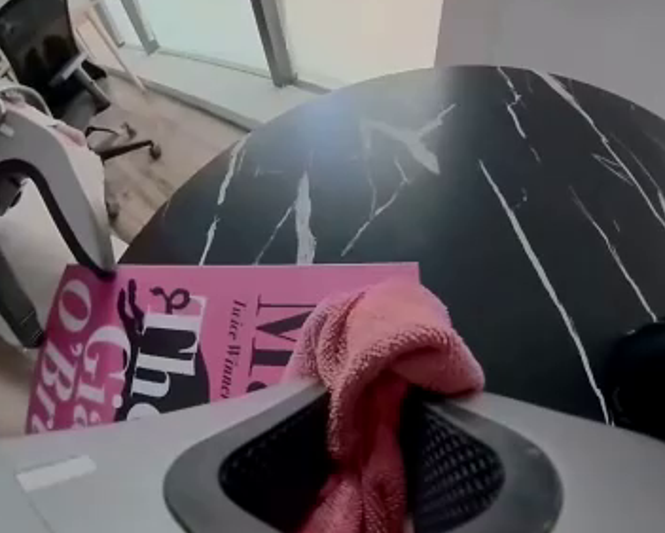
<question>Distance to pixel column 167, row 42 exceeds distance to pixel column 190, row 175 by how much?
[A] 53.1 centimetres
[B] 25.5 centimetres</question>
<answer>[A] 53.1 centimetres</answer>
<question>Distance to pixel column 260, row 78 exceeds distance to the pink terry cloth seen at column 381, row 342 by how much?
[A] 134.3 centimetres
[B] 31.5 centimetres
[C] 277.2 centimetres
[D] 65.1 centimetres</question>
<answer>[A] 134.3 centimetres</answer>
<question>Distance to pixel column 449, row 133 exceeds distance to pixel column 465, row 368 by how much?
[A] 13.2 centimetres
[B] 20.1 centimetres</question>
<answer>[A] 13.2 centimetres</answer>
<question>Distance to pixel column 457, row 61 exceeds distance to pixel column 260, row 446 by how much?
[A] 43.3 centimetres
[B] 185.4 centimetres
[C] 383.5 centimetres
[D] 89.6 centimetres</question>
<answer>[A] 43.3 centimetres</answer>
